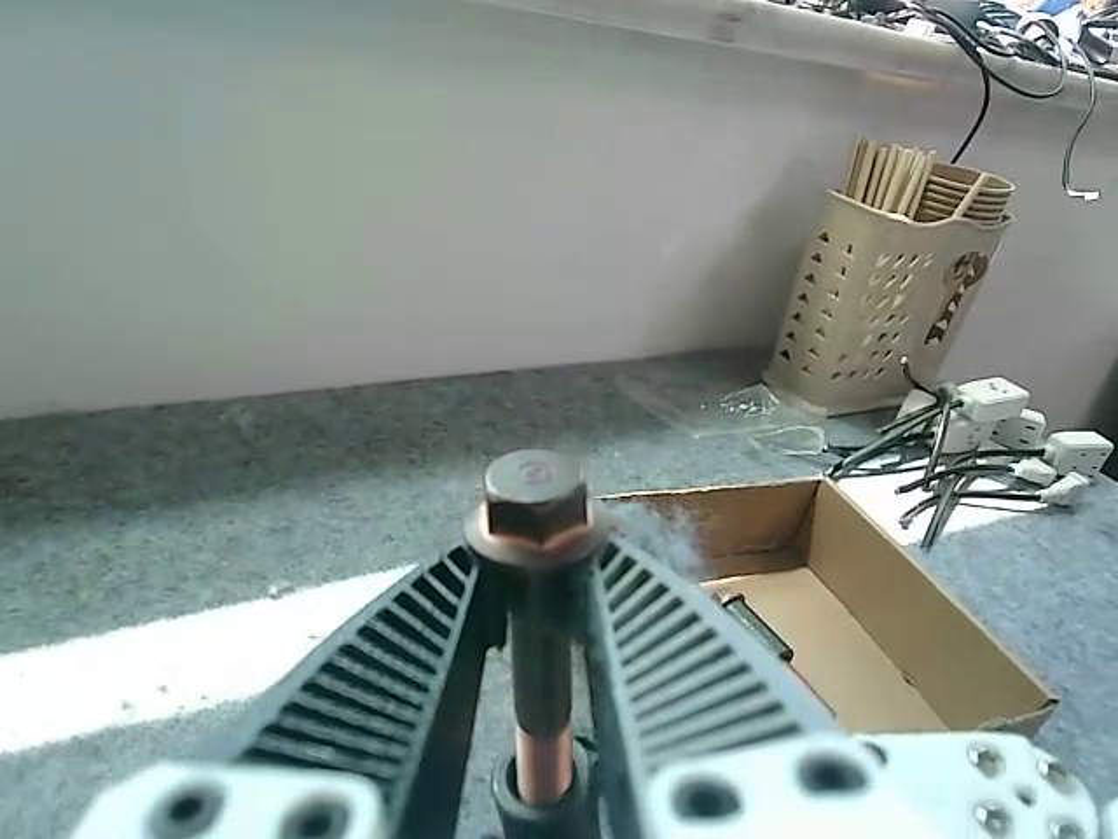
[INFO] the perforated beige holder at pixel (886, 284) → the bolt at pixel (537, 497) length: 53 cm.
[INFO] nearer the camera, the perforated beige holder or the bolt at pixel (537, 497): The bolt.
